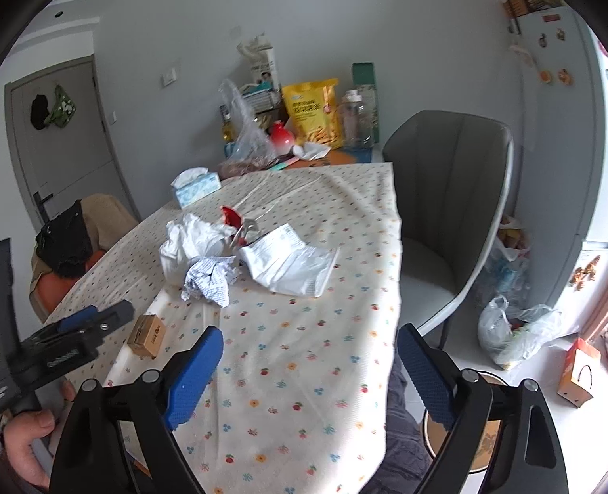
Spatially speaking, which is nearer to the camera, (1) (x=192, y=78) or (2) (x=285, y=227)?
(2) (x=285, y=227)

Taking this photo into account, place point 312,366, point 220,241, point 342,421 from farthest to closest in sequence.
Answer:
point 220,241 → point 312,366 → point 342,421

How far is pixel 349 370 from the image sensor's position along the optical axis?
0.180 m

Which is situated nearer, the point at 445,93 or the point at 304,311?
the point at 304,311

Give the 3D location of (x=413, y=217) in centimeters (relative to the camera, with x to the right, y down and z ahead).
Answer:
(37.5, -10.3, 77.8)

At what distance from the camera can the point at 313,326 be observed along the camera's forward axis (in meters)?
0.227

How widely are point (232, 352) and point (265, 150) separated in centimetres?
72.1

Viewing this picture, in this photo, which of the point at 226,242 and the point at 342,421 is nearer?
the point at 342,421

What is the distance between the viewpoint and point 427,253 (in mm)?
719

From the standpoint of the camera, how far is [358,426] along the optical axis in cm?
14.2

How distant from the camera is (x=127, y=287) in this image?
34.7 cm

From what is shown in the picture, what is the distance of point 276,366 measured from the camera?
19.6 centimetres

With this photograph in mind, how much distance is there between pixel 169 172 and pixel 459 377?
172.8cm

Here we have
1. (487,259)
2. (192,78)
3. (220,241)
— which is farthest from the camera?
(192,78)

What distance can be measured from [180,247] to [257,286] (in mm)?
115

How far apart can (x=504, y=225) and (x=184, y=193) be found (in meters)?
1.253

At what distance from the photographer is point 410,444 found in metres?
0.192

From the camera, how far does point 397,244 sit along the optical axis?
0.326 metres

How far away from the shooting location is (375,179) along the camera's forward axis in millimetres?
533

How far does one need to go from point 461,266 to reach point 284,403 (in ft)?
2.010

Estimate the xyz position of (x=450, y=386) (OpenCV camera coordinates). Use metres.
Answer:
(0.048, 0.045, 0.059)

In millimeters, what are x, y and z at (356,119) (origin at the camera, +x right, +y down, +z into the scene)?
(187, -465, 783)

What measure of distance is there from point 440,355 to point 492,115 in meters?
1.166
